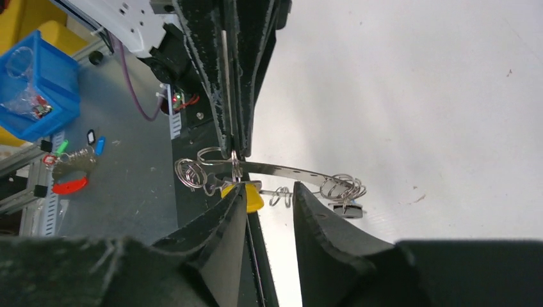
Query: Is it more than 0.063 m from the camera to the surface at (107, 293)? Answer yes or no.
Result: no
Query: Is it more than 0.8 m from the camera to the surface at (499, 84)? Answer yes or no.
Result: no
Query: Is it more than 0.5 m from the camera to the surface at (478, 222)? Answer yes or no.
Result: no
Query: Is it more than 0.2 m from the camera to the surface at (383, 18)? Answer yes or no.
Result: yes
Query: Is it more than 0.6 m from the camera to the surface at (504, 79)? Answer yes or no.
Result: no
